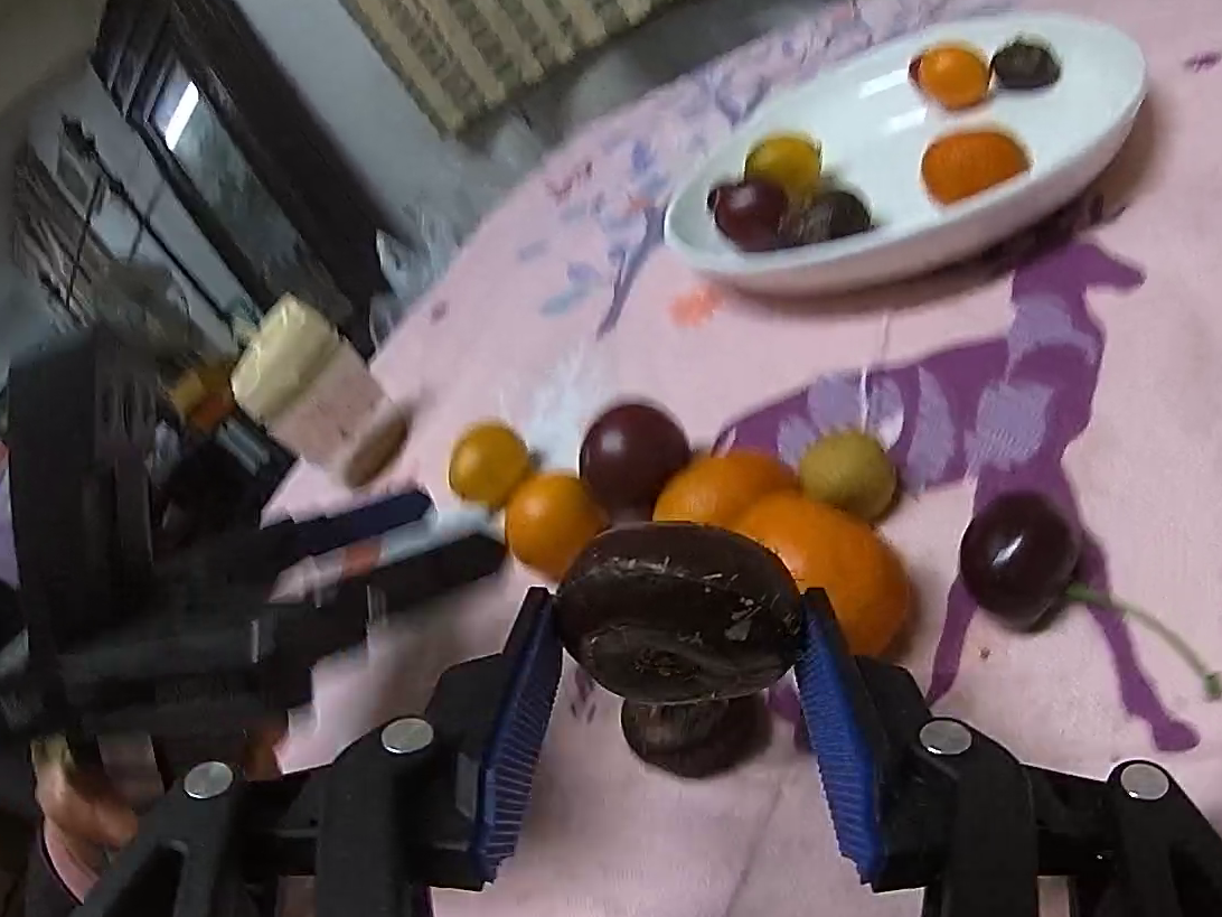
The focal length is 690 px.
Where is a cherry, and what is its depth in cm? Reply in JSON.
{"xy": [1018, 562], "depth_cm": 13.2}
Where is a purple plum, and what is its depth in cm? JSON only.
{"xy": [632, 455], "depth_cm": 22.4}
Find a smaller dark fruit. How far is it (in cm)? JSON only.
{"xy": [686, 733], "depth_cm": 14.6}
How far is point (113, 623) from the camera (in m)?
0.125
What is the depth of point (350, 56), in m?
1.313
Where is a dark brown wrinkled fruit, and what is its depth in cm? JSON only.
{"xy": [682, 623], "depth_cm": 10.4}
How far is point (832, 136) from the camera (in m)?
0.383
